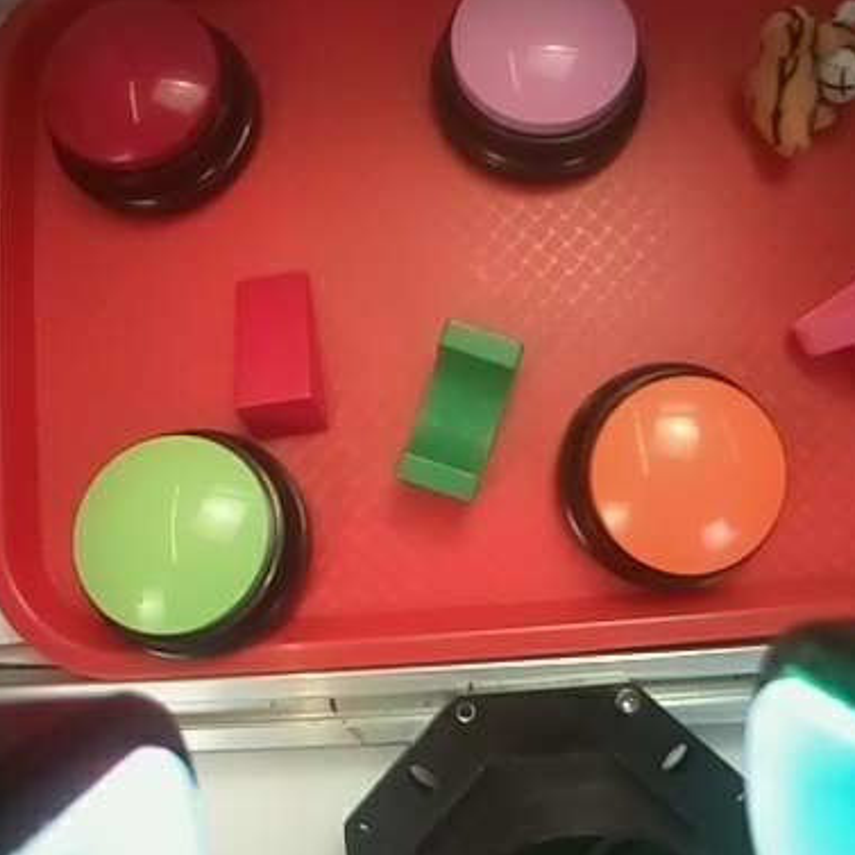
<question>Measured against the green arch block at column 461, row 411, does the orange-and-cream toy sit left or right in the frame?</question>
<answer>Right</answer>
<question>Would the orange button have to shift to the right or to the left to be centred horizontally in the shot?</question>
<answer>Left</answer>
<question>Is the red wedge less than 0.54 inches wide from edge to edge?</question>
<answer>No</answer>
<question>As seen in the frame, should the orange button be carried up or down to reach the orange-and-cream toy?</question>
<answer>Up</answer>
